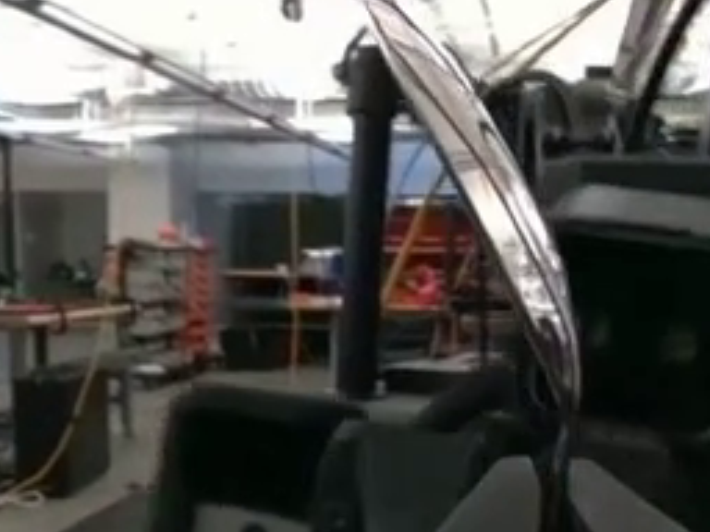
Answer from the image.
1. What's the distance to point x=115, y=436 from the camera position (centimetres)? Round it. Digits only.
494
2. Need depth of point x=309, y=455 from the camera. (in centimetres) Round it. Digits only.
18
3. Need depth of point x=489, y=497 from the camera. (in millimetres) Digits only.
89
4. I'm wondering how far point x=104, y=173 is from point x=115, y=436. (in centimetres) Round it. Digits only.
164
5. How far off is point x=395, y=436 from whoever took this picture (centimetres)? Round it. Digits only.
17
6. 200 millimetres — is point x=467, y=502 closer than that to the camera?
yes
